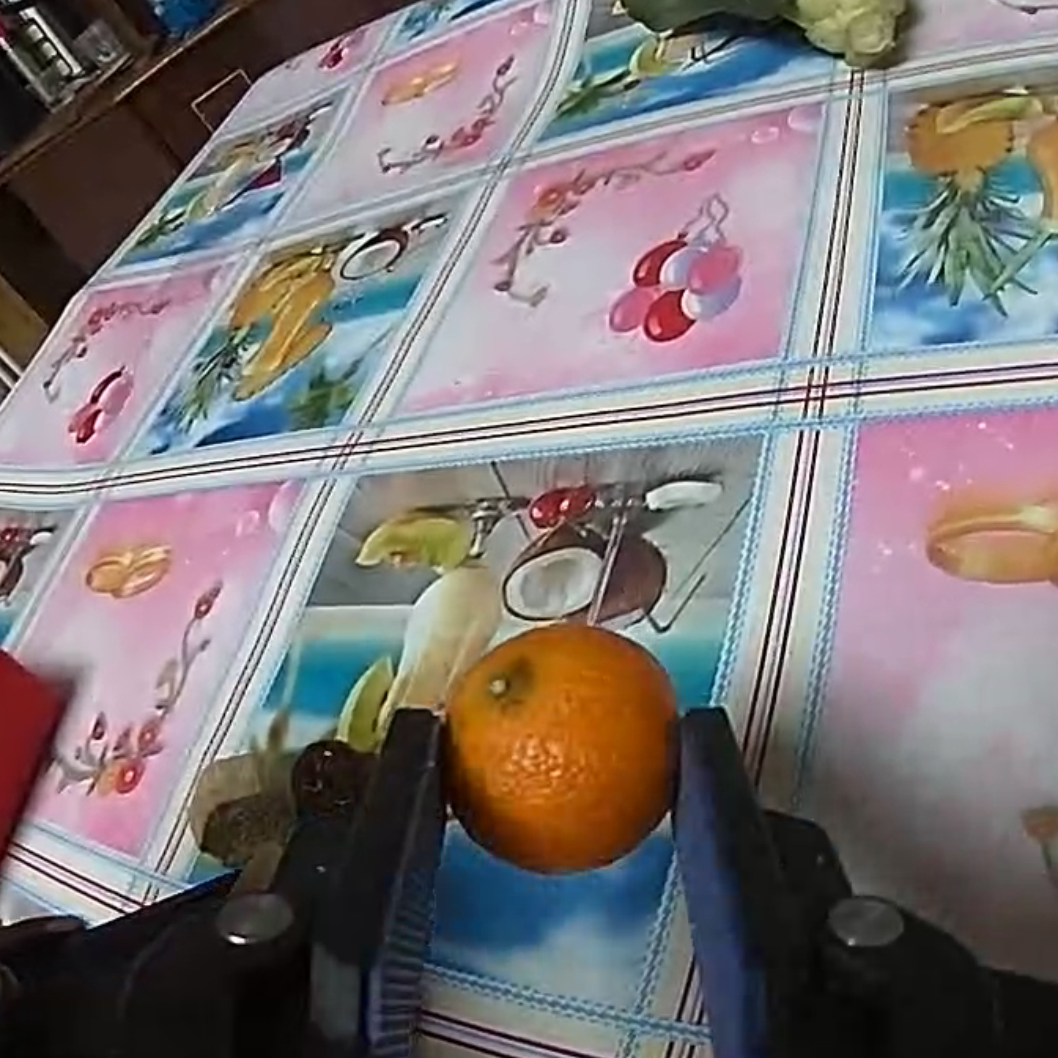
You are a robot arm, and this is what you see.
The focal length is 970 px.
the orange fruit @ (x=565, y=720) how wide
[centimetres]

2.8 cm.

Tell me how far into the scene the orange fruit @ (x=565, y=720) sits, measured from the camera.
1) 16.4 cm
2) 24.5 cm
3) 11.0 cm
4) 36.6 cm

3)

